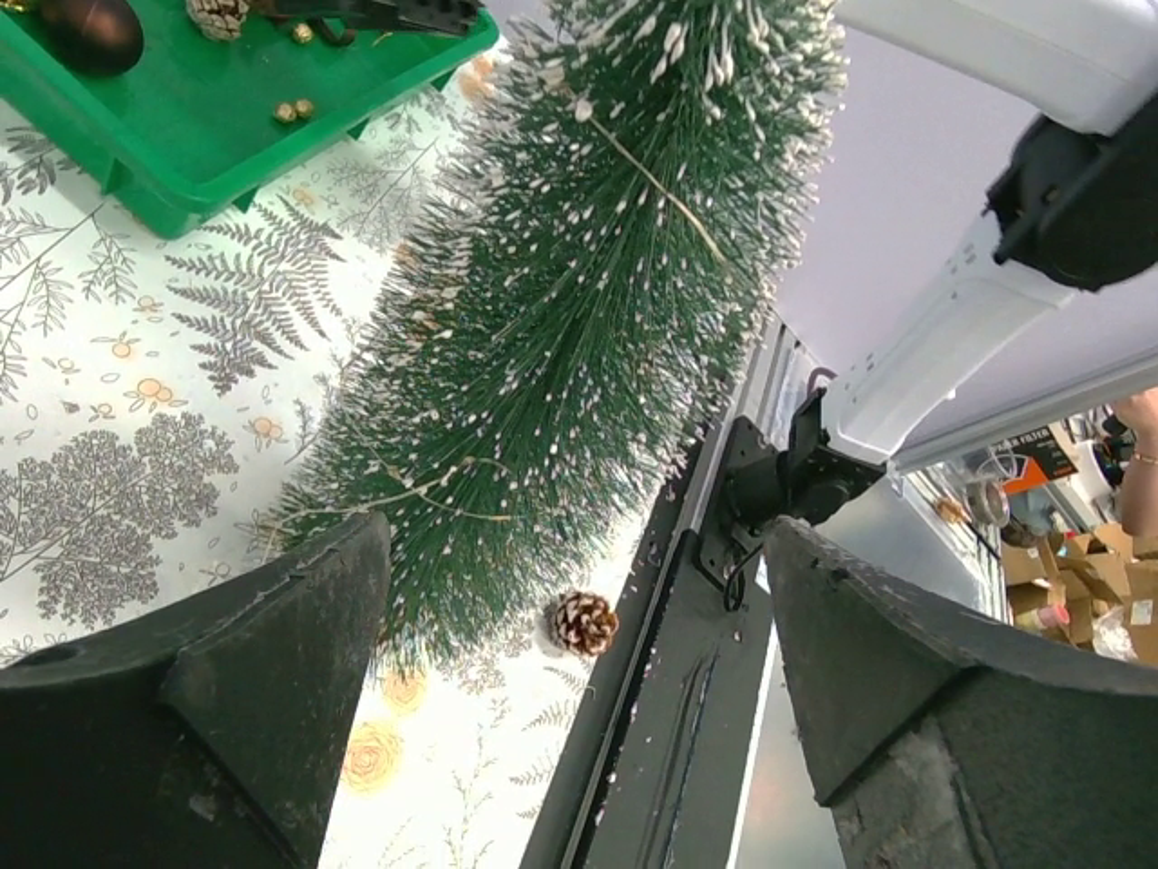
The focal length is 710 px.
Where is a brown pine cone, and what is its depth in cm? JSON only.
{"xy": [585, 623], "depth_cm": 46.8}
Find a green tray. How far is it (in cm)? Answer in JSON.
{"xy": [178, 136], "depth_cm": 43.7}
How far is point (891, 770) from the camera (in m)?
0.089
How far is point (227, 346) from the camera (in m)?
0.410
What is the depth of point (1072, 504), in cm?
133.6
